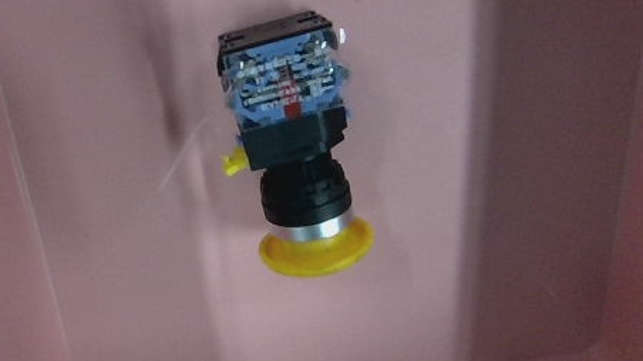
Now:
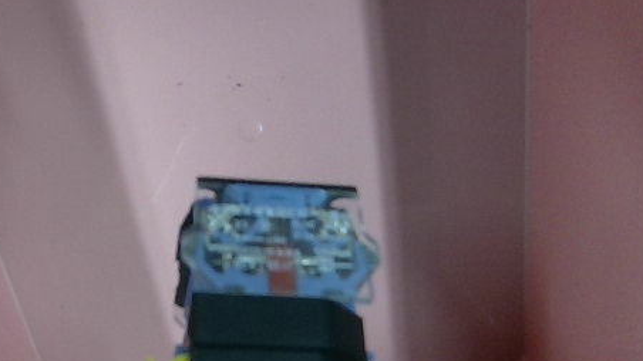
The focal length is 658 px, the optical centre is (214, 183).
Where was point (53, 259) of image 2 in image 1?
[84, 175]
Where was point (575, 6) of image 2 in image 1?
out of view
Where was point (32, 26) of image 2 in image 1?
out of view
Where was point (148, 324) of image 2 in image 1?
[185, 264]
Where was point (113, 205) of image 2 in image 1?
[160, 115]
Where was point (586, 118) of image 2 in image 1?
out of view
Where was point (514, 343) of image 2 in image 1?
[589, 322]
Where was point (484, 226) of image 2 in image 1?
[578, 180]
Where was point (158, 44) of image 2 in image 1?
out of view
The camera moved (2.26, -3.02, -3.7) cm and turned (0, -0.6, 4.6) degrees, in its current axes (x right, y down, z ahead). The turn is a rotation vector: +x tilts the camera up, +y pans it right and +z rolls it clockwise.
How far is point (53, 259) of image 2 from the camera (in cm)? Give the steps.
Match in image 1: (84, 175)
Lens distortion: small
Without the rotation = (84, 175) rotated by (0, 0.6, -4.6) degrees = (91, 185)
Shift in y = 185 - 259 = -74 px
Pixels from centre = 185 - 183 = 2 px
Depth = (focal length * move down - pixels from centre * move ahead) / shift = (658 * (-3.02) - 2 * (-3.7)) / (-74) = (-1987.16 - (-7.4)) / (-74) = -1979.76 / (-74) = 26.8 cm
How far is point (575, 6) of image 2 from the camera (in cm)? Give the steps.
Match in image 1: out of view, so can't triangulate
Estimated depth: about 22.1 cm
